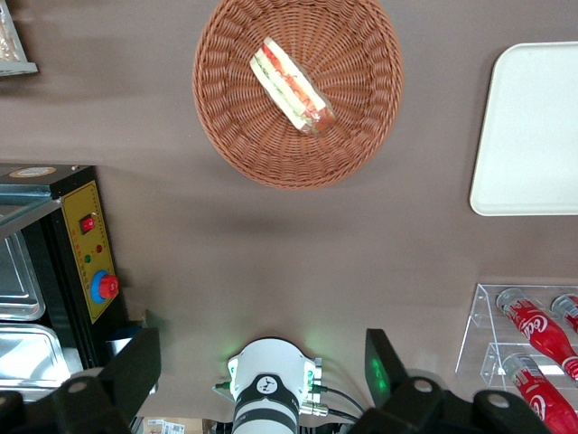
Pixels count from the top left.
Is the sandwich at (291, 85) nearer to the camera than the cream tray at (528, 127), or the other way round?

The sandwich

In terms of depth, which comes first from the camera: the reddish wicker basket at (234, 136) or the spot at (289, 287)?

The reddish wicker basket at (234, 136)

Guess how far the spot at (533, 415) is from the lens.

9.2 cm

Can you tell how far the spot at (394, 43) is from the camera?

45.9 cm

Which is nearer to the camera, would you say: the spot at (144, 344) or the spot at (322, 156)?

The spot at (144, 344)

